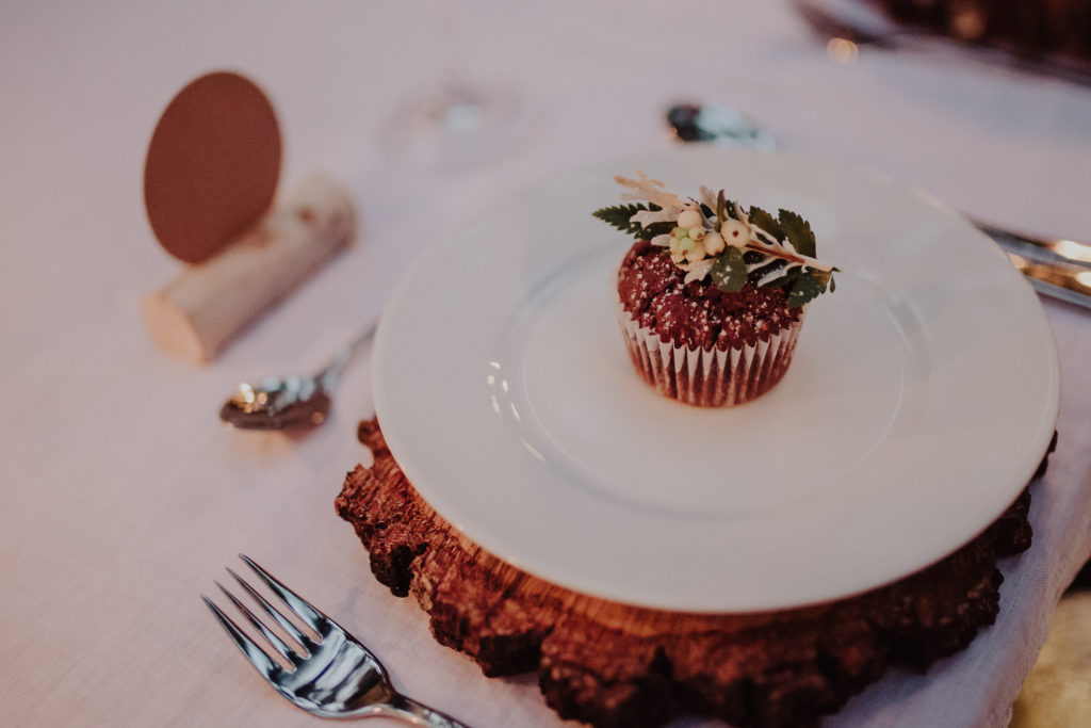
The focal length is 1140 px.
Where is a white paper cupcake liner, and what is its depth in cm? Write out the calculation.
Location: (709, 364)
Edges: (630, 357), (786, 370)
Apparent span = √((786 − 630)² + (370 − 357)²) = 157 px
True span ≈ 5.9 cm
Depth = focal length × true span / apparent span = 1140 × 5.9 / 157 = 42.8 cm
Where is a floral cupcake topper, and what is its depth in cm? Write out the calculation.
Location: (725, 240)
Edges: (598, 210), (831, 277)
Apparent span = √((831 − 598)² + (277 − 210)²) = 242 px
True span ≈ 8.7 cm
Depth = focal length × true span / apparent span = 1140 × 8.7 / 242 = 41.0 cm
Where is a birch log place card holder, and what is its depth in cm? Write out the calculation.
Location: (229, 216)
Edges: (210, 360), (233, 75)
Apparent span = √((233 − 210)² + (360 − 75)²) = 286 px
True span ≈ 12.7 cm
Depth = focal length × true span / apparent span = 1140 × 12.7 / 286 = 50.6 cm
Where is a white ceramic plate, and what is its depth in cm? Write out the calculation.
Location: (756, 469)
Edges: (379, 399), (1056, 399)
Apparent span = 1056 − 379 = 677 px
True span ≈ 24.4 cm
Depth = focal length × true span / apparent span = 1140 × 24.4 / 677 = 41.1 cm
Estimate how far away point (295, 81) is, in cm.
66.6
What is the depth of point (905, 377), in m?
0.417
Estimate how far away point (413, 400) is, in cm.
41.3
